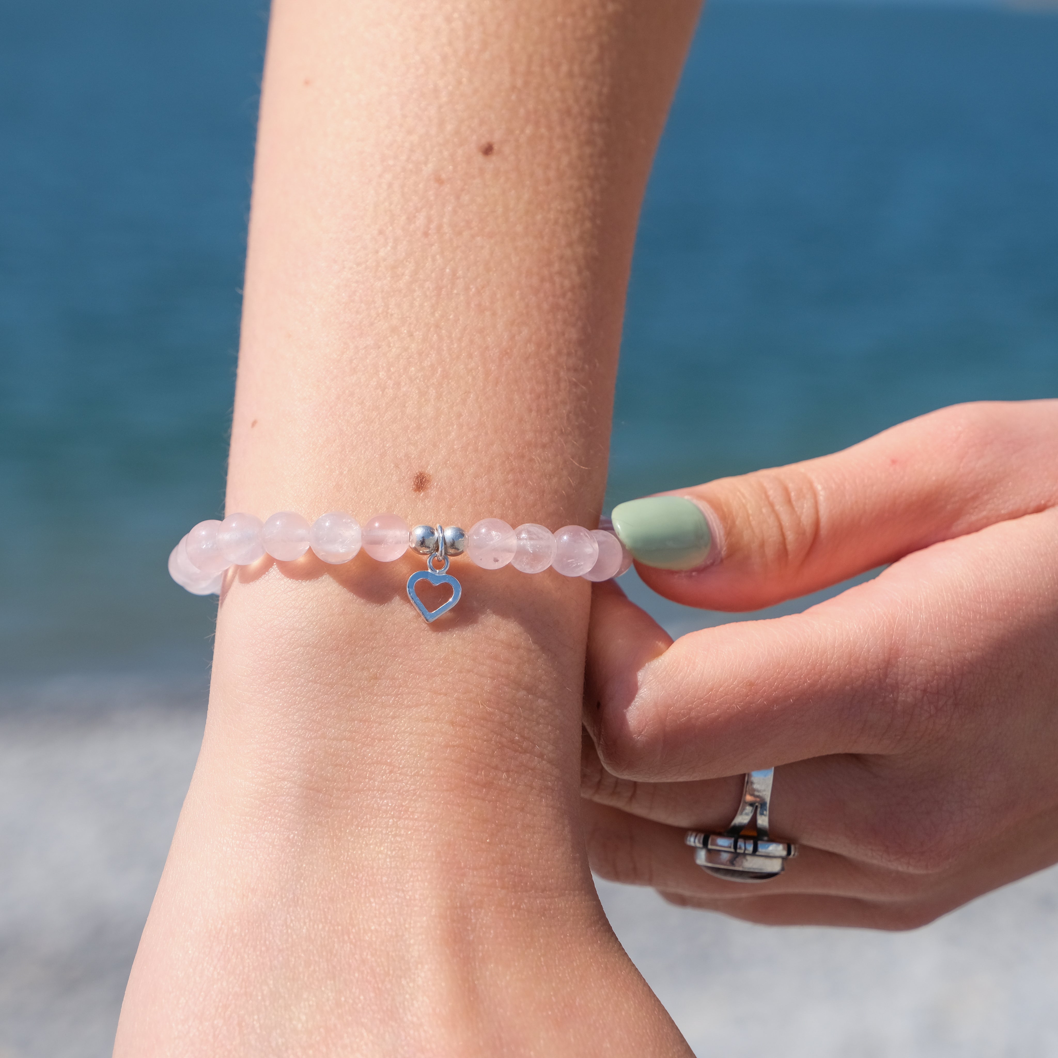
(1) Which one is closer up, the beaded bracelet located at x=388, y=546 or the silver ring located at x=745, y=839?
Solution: beaded bracelet
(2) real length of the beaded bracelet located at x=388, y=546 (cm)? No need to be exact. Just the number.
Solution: 6
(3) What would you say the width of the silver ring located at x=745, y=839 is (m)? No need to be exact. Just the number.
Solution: 0.02
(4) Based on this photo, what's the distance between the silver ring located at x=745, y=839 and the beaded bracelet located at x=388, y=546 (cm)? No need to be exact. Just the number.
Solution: 8
